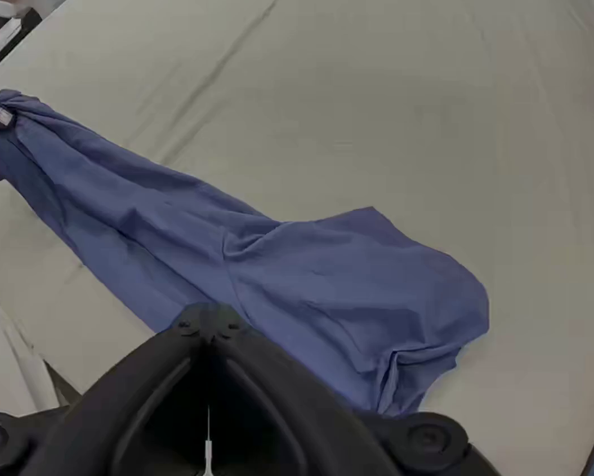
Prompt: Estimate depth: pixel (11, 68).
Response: 25 inches, roughly.

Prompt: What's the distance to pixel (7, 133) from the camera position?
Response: I'd estimate 10 inches.

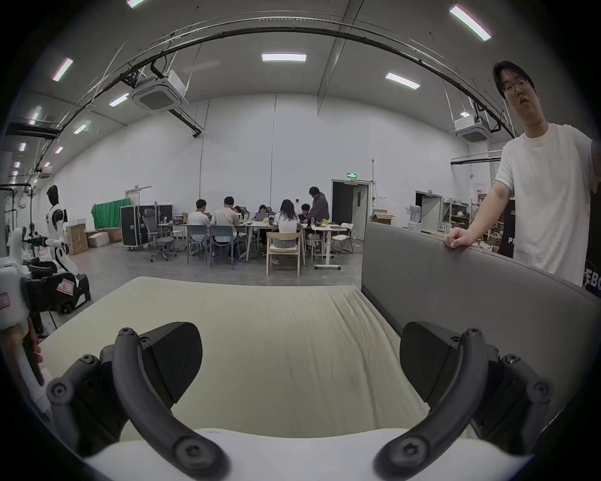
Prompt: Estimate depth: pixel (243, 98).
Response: 199 inches, roughly.

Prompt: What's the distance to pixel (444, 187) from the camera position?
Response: I'd estimate 248 inches.

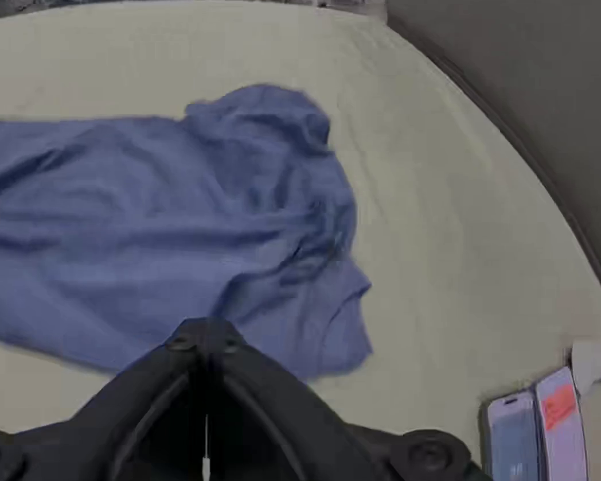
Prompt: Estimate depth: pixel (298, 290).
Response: 11 inches, roughly.

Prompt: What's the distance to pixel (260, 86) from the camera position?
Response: I'd estimate 16 inches.

